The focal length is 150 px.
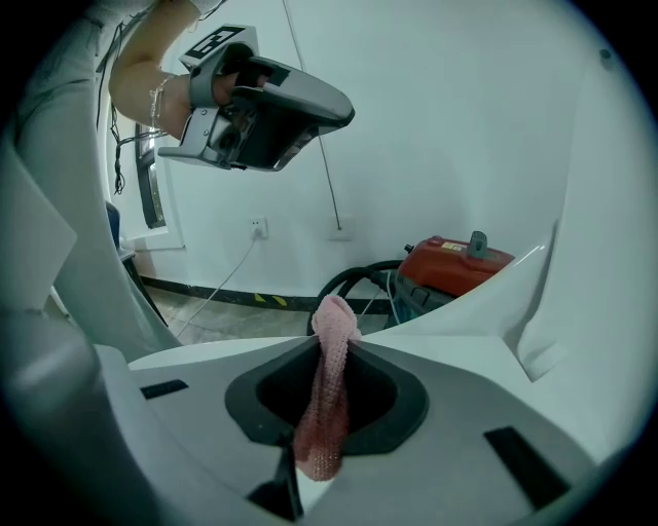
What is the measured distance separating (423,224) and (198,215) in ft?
3.418

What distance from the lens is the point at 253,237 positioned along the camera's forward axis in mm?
650

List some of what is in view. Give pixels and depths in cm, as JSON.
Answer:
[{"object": "cloth", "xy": [327, 396], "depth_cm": 8.2}]

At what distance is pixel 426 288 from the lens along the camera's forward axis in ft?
1.024

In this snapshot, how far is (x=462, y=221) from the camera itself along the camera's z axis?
0.527 meters

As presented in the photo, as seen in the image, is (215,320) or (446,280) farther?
(215,320)

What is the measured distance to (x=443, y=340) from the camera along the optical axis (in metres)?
0.104

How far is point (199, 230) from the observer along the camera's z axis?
670mm

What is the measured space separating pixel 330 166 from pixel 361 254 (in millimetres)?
360

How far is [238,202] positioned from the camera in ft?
1.969

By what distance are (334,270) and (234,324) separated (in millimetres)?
566

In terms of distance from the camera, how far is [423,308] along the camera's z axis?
29.3cm

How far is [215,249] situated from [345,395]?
0.870 meters

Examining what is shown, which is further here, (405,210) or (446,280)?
(405,210)

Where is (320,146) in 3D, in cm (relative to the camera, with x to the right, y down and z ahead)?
(-3.1, -42.4, 49.2)

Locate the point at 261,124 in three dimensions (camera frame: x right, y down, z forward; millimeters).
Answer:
(-73, -149, 128)

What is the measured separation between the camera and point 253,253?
68.1 cm

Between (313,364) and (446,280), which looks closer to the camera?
(313,364)
